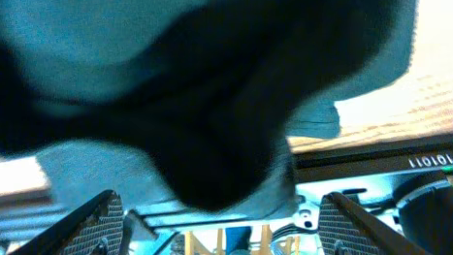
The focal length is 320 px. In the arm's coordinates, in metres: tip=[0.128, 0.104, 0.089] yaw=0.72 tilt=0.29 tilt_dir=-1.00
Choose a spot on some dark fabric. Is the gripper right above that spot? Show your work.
Dark fabric: pixel (243, 45)
Going straight down, the gripper lands at: (228, 47)
Error right in the picture ~ 0.008 m
Error up in the picture ~ 0.001 m
Picture right, in the arm's axes = (cos(yaw), sin(yaw)) = (cos(0.72), sin(0.72)) = (0.752, 0.659)
Picture up, in the arm's axes = (-sin(yaw), cos(yaw)) = (-0.659, 0.752)
Move = error right * picture right + error up * picture up = 0.008 * (0.752, 0.659) + 0.001 * (-0.659, 0.752) = (0.005, 0.006) m
Target = tip + move = (0.128, 0.104) + (0.005, 0.006) = (0.133, 0.110) m
Distance to move = sqrt(0.005**2 + 0.006**2) = 0.008 m
Lined up (within 0.02 m)? 0.008 < 0.02, so yes
